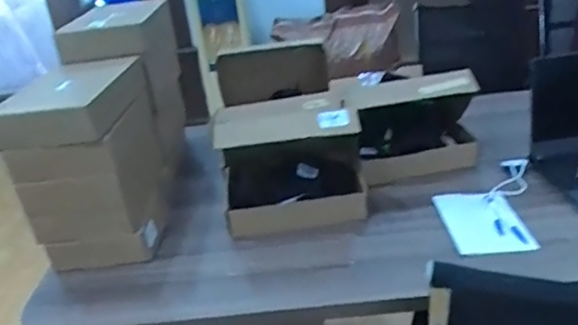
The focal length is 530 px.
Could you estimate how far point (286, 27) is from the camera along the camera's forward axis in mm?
2664

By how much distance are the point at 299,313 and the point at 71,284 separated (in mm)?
464

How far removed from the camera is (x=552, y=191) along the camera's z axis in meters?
1.125

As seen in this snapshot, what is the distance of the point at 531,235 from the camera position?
1.019 metres

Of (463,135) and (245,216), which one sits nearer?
(245,216)

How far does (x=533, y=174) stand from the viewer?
3.872 ft

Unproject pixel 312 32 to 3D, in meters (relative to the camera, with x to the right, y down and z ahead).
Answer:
(0.124, -0.677, 2.745)

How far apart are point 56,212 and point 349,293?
577 mm

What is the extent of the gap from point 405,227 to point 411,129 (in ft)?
0.978

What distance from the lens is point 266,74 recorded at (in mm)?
1447

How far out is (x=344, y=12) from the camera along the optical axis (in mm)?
2770

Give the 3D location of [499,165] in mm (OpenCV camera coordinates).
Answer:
(498, 7, 1249)

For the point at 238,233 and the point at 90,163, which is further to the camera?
the point at 238,233

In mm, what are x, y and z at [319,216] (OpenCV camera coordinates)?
(63, 114, 1109)

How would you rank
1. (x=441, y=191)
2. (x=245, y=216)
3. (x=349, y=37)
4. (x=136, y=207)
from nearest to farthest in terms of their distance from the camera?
(x=136, y=207) < (x=245, y=216) < (x=441, y=191) < (x=349, y=37)

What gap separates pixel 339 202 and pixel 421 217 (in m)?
0.172

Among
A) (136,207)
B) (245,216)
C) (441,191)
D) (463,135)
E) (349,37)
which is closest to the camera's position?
(136,207)

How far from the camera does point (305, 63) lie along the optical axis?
4.867 feet

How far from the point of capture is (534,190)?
1.140 meters

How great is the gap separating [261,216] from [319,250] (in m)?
0.148

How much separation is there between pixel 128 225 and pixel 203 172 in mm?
360

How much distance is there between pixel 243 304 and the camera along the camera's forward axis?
942 millimetres

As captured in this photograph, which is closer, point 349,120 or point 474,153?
point 349,120
